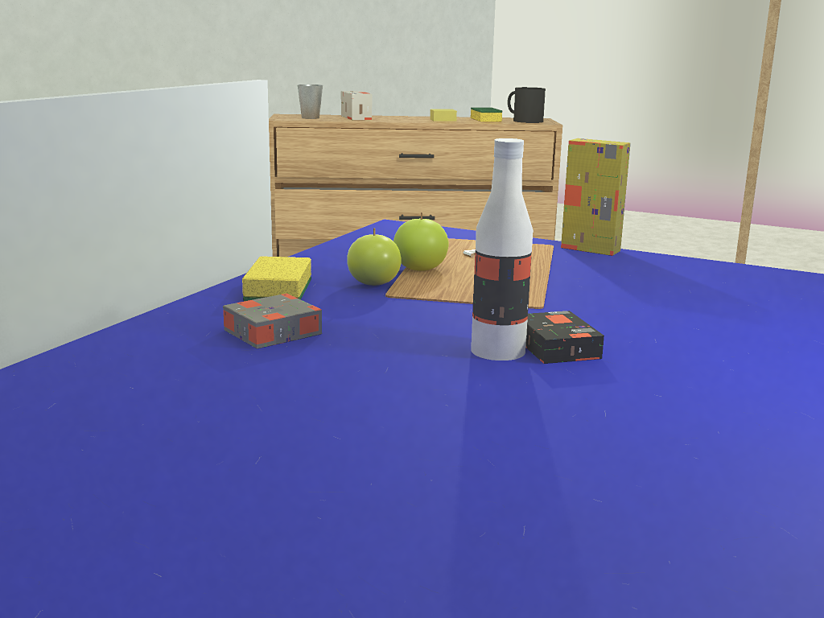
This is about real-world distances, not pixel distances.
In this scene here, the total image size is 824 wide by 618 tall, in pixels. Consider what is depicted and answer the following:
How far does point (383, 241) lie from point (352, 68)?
468.3 centimetres

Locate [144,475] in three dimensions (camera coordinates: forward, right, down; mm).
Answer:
(716, -212, 131)

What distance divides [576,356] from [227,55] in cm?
438.9

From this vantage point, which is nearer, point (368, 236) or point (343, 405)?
point (343, 405)

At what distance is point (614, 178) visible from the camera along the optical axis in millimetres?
1386

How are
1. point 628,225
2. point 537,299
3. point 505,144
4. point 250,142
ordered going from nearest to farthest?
1. point 505,144
2. point 537,299
3. point 250,142
4. point 628,225

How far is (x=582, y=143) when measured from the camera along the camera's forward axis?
55.06 inches

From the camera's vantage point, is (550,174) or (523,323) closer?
(523,323)

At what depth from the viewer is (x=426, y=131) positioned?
266.6cm

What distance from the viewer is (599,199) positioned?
140.7 cm

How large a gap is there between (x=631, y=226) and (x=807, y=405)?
4562 millimetres

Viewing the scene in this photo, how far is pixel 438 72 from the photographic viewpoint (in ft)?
20.511

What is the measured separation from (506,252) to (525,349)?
129 millimetres

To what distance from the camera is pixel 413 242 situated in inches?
49.71

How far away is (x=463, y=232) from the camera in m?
1.558

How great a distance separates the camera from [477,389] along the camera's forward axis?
895mm

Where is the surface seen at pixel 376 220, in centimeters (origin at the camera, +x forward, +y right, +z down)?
(264.4, -10.5, -25.7)

